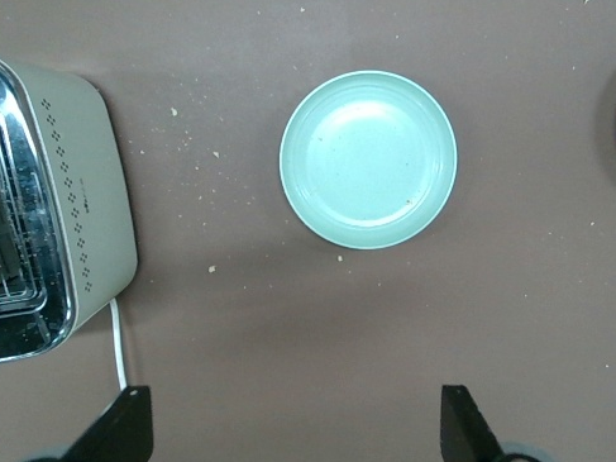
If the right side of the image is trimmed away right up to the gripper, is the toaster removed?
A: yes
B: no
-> B
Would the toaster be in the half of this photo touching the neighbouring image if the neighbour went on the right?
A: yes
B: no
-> B
